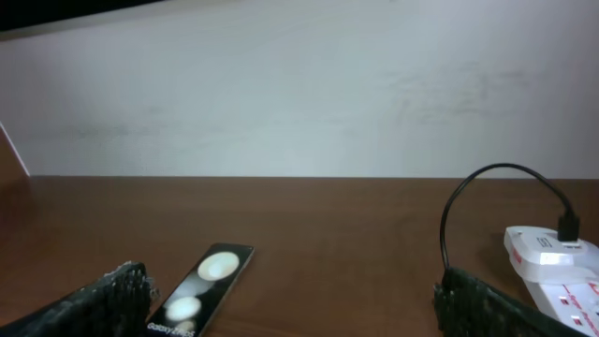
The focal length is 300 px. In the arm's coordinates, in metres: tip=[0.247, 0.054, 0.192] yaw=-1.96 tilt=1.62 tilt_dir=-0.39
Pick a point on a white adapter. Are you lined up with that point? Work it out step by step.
White adapter: at (556, 265)
Going straight down, the gripper lands: below the picture
Gap right in the picture ≈ 0.234 m
Gap up in the picture ≈ 0.165 m
Picture right, in the arm's axes = (cos(yaw), sin(yaw)) = (cos(-1.96), sin(-1.96)) = (-0.379, -0.925)
Picture up, in the arm's axes = (-sin(yaw), cos(yaw)) = (0.925, -0.379)
Move = gap right × picture right + gap up × picture up = 0.234 × (-0.379, -0.925) + 0.165 × (0.925, -0.379) = (0.064, -0.279) m
Target = tip + move = (0.247, 0.054) + (0.064, -0.279) = (0.311, -0.225) m
Distance to move = √(0.064² + (-0.279)²) = 0.286 m
Lined up (within 0.02 m)? 0.286 ≥ 0.02, so no
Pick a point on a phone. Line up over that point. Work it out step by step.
Phone: at (182, 317)
Going straight down, the gripper lands: below the picture
Gap right in the picture ≈ -0.157 m
Gap up in the picture ≈ 0.177 m
Picture right, in the arm's axes = (cos(yaw), sin(yaw)) = (cos(-1.96), sin(-1.96)) = (-0.379, -0.925)
Picture up, in the arm's axes = (-sin(yaw), cos(yaw)) = (0.925, -0.379)
Move = gap right × picture right + gap up × picture up = -0.157 × (-0.379, -0.925) + 0.177 × (0.925, -0.379) = (0.223, 0.078) m
Target = tip + move = (0.247, 0.054) + (0.223, 0.078) = (0.470, 0.132) m
Distance to move = √(0.223² + 0.078²) = 0.236 m
Lined up before the move (within 0.02 m)? 0.236 ≥ 0.02, so no
